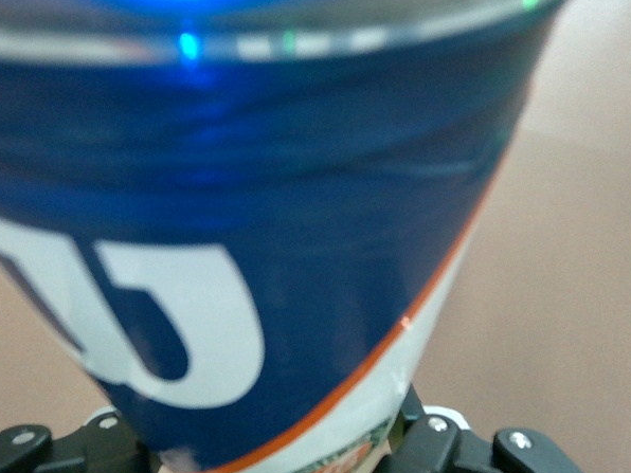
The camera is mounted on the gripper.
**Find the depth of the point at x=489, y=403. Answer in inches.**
approx. 8.5 in

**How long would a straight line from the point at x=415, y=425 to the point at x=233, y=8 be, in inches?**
approx. 7.5 in

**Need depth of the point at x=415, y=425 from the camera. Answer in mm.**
approx. 115 mm

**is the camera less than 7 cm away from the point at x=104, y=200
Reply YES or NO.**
NO

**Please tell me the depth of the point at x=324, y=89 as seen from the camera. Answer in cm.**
approx. 18.7 cm

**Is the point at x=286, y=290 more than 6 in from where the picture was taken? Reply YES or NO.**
NO

